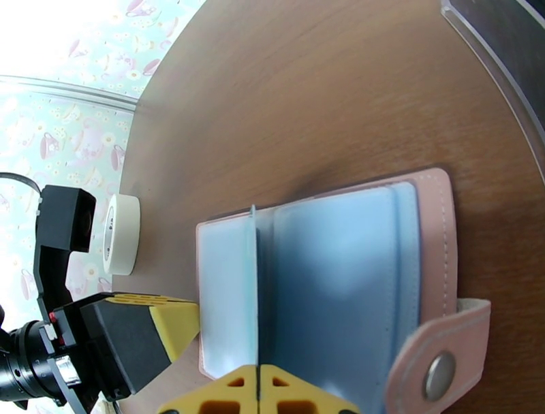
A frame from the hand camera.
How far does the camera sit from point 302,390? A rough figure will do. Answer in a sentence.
From the viewpoint of this photo, point 302,390 is 7 centimeters away.
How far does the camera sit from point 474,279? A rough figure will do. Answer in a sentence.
From the viewpoint of this photo, point 474,279 is 7 centimeters away.
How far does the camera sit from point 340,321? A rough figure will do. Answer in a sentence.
From the viewpoint of this photo, point 340,321 is 10 centimeters away.
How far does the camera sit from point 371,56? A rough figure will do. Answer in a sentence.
From the viewpoint of this photo, point 371,56 is 11 centimeters away.
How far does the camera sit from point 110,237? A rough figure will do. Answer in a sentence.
From the viewpoint of this photo, point 110,237 is 39 centimeters away.
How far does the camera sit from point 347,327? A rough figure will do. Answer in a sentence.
From the viewpoint of this photo, point 347,327 is 10 centimeters away.
